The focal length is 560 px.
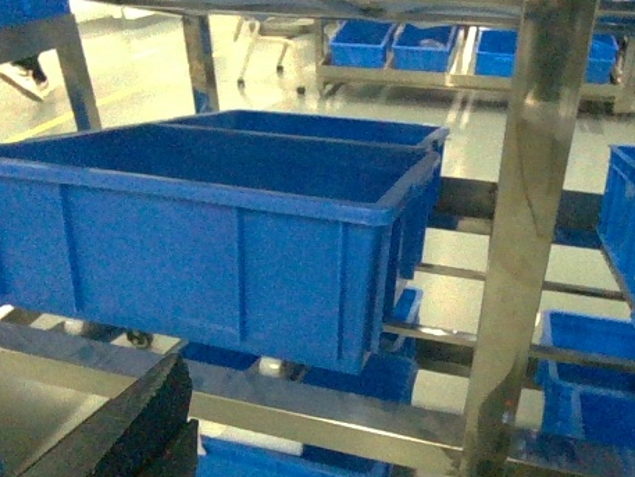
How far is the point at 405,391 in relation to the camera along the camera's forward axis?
1.07 meters

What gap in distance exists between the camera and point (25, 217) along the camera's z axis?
2.010 ft

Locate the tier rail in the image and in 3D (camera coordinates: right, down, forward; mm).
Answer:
[268, 395], at (-44, 147, 530)

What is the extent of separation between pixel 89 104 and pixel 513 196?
3.829 feet

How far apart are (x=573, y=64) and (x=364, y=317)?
295 millimetres

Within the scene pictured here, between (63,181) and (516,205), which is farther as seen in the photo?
(63,181)

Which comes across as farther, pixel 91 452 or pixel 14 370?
pixel 14 370

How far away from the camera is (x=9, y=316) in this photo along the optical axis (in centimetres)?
67.9

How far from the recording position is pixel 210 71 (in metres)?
1.23

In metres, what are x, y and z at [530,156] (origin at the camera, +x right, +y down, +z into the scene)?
(0.129, -0.050, 0.330)

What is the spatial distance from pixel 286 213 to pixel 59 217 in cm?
24.7

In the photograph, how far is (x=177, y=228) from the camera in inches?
21.67

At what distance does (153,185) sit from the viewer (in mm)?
533

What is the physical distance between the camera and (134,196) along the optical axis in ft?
1.82

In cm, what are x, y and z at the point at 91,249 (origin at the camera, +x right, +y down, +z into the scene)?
(-22.8, 1.1, 59.9)

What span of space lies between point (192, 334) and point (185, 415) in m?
0.50

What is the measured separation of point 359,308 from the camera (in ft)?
1.69

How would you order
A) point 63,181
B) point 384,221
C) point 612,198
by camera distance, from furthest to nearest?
point 612,198, point 63,181, point 384,221
